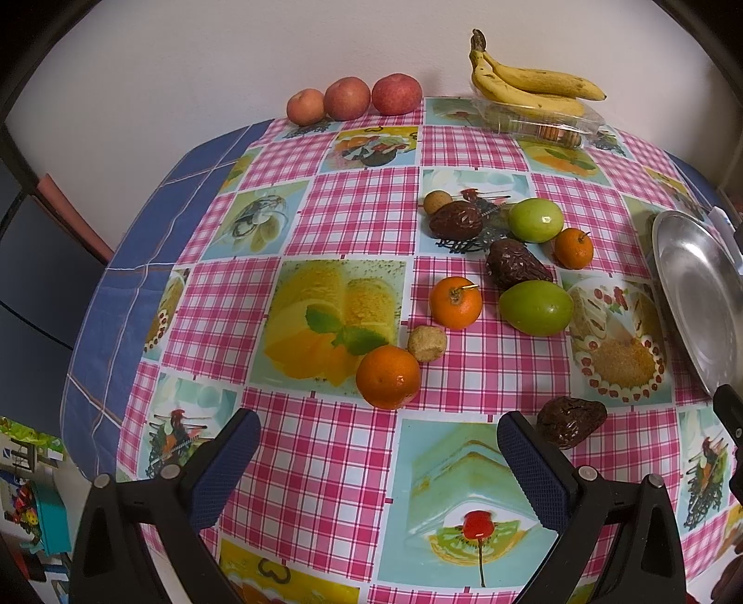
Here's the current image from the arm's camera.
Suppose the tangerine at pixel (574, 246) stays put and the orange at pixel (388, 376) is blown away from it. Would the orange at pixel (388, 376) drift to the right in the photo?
no
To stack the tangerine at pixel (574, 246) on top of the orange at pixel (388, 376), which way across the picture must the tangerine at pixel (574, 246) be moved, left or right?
left
